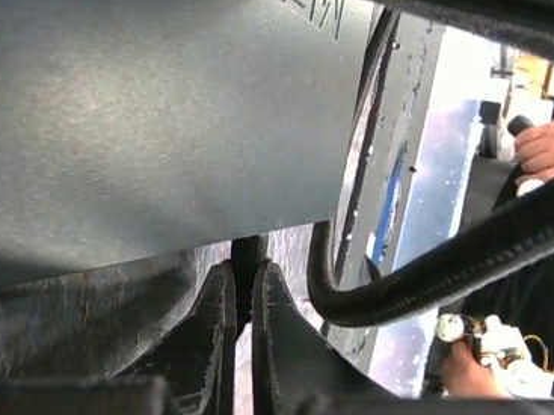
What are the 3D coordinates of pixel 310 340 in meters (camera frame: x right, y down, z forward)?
(0.005, 0.022, 0.097)

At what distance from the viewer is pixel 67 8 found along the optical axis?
0.060 metres

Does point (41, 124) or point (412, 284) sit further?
point (412, 284)

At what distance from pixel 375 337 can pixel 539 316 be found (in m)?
0.614

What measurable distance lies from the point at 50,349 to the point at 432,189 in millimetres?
444

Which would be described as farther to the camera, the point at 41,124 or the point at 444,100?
the point at 444,100

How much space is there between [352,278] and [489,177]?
27.89 inches

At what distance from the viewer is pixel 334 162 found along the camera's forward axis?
153 mm

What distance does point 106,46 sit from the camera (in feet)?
0.220

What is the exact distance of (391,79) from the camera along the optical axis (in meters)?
0.303

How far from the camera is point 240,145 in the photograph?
0.104m

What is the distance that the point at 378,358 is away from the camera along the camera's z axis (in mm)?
420

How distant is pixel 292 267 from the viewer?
0.725 feet

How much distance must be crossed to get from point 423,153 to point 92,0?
385 mm

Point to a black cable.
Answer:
(485, 246)

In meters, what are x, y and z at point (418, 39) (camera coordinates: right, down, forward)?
(0.080, -0.094, 0.335)

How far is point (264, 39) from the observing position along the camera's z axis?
10.4 centimetres

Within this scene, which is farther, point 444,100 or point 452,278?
point 444,100
